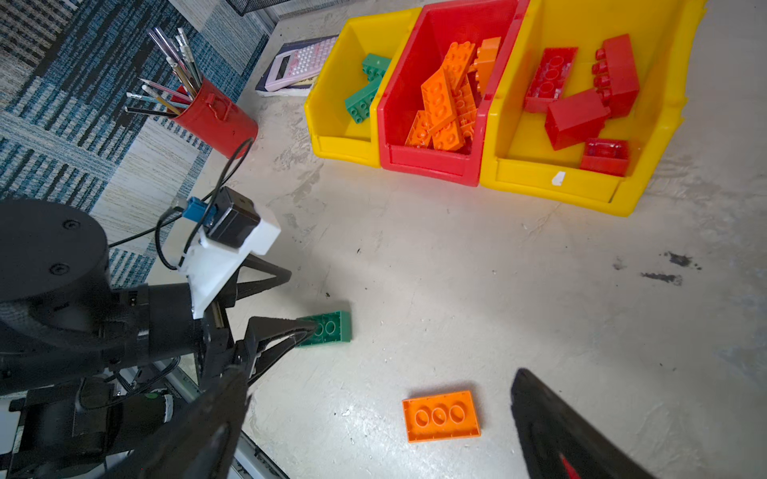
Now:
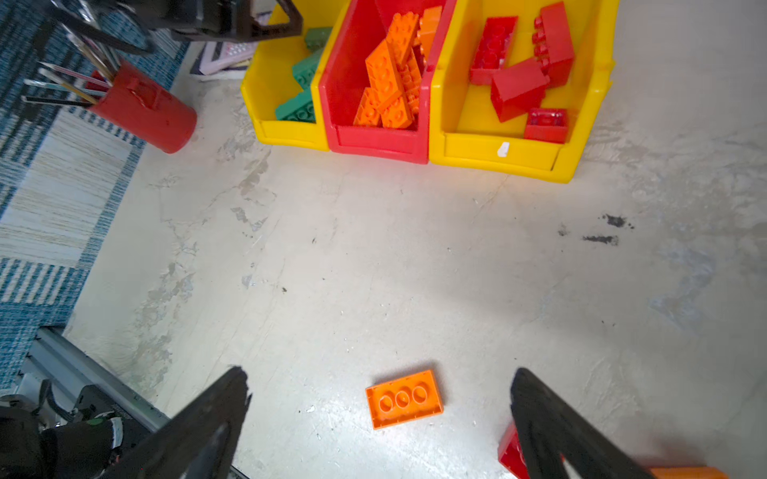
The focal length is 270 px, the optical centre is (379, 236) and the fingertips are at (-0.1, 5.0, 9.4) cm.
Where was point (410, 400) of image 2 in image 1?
[446, 418]
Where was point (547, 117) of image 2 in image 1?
[605, 148]
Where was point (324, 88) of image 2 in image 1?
[382, 110]
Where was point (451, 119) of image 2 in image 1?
[504, 144]
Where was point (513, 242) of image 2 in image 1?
[563, 271]
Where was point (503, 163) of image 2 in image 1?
[556, 192]
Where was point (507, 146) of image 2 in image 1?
[562, 175]
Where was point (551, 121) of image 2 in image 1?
[610, 152]
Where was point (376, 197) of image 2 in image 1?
[422, 214]
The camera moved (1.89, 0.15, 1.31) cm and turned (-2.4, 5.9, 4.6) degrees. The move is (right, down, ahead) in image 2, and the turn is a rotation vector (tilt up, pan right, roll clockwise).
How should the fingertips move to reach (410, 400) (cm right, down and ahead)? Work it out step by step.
Match in image 1: (446, 418)
Lens distortion: small
Corrected for the turn = (446, 418) rotated by (2.4, -5.9, -4.6) degrees = (429, 394)
Shift in x = 429 - 410 = 19 px
Pixels from centre = 429 - 379 = 50 px
Depth = (focal length * move right - pixels from centre * move ahead) / shift = (270 * 1.89 - 50 * 1.31) / 19 = (510.3 - 65.5) / 19 = 444.8 / 19 = 23.4 cm
Right of the camera: about 2.7 cm
Down from the camera: about 13.3 cm
From the fingertips = (right, down, depth) - fingertips = (2.7, 13.3, 23.4) - (-0.1, 5.0, 9.4) = (2.8, 8.3, 14.0) cm
Between the fingers? no
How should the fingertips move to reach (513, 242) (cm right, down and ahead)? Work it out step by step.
Match in image 1: (563, 271)
Lens distortion: small
Corrected for the turn = (563, 271) rotated by (2.4, -5.9, -4.6) degrees = (526, 245)
Shift in x = 526 - 513 = 13 px
Pixels from centre = 526 - 379 = 147 px
Depth = (focal length * move right - pixels from centre * move ahead) / shift = (270 * 1.89 - 147 * 1.31) / 13 = (510.3 - 192.57) / 13 = 317.73 / 13 = 24.4 cm
Right of the camera = (x - centre x) * depth / focal length = (513 - 379) * 24.4 / 270 = 12.1 cm
Down from the camera = (y - centre y) * depth / focal length = (242 - 236) * 24.4 / 270 = 0.5 cm
From the fingertips = (right, down, depth) - fingertips = (12.1, 0.5, 24.4) - (-0.1, 5.0, 9.4) = (12.2, -4.5, 15.0) cm
Between the fingers? no
